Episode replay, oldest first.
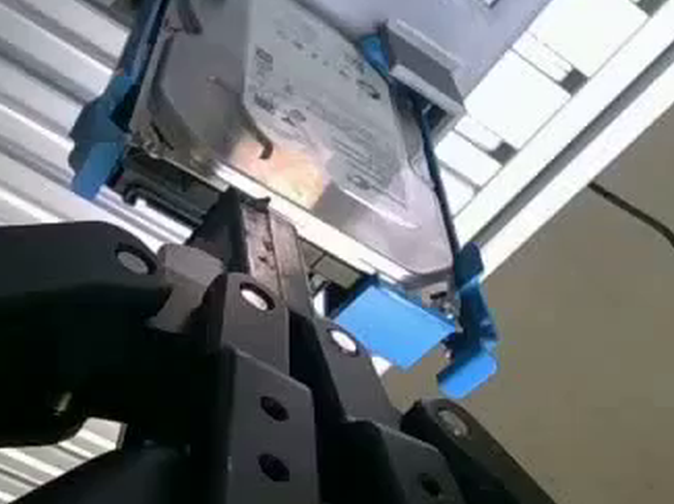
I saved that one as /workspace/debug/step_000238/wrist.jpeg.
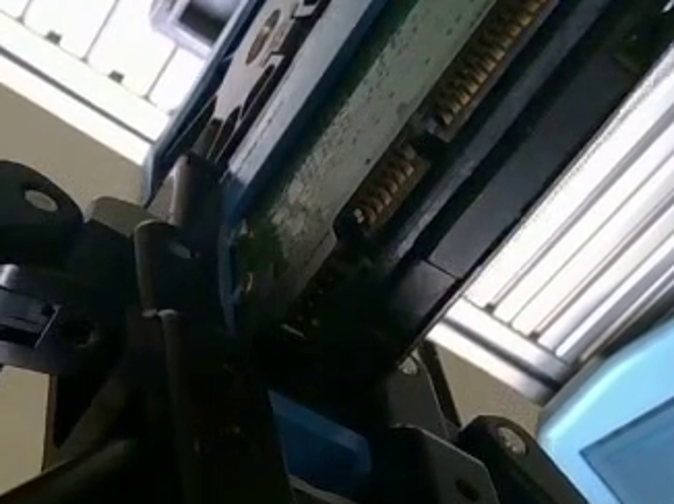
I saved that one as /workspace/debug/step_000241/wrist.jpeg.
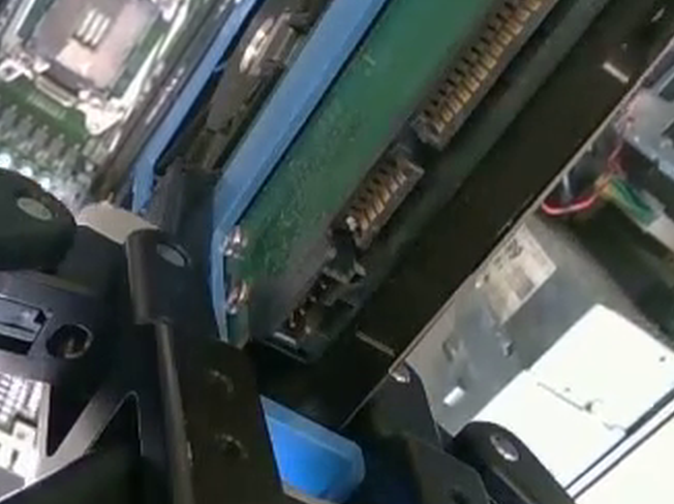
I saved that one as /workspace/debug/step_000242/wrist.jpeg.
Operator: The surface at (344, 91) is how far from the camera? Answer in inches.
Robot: approx. 4.9 in
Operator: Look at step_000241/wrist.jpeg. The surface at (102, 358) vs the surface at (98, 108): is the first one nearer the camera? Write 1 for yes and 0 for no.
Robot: 1
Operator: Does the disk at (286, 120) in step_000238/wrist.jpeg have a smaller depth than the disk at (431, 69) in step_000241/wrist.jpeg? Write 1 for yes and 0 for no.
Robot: 0
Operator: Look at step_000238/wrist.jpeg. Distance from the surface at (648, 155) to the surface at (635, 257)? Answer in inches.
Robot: approx. 7.7 in
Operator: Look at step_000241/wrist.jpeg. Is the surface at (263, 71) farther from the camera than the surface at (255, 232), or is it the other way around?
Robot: the surface at (263, 71)
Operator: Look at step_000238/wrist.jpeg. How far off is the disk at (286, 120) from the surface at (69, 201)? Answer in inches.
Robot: approx. 7.1 in
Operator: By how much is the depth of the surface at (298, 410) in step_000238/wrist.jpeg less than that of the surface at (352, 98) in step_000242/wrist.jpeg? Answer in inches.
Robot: 0.9 in
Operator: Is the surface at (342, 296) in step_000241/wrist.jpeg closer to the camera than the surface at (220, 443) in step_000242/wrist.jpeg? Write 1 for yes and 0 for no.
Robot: 0
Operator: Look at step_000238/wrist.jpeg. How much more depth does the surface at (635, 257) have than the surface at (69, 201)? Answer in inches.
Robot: approx. 42.6 in
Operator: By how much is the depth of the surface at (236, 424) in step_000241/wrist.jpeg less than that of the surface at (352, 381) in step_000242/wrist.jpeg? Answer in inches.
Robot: 1.2 in
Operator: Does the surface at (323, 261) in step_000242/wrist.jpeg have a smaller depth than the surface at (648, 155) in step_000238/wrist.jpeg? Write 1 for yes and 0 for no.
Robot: 1
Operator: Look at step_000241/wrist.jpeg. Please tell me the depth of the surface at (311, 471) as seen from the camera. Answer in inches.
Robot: approx. 4.3 in
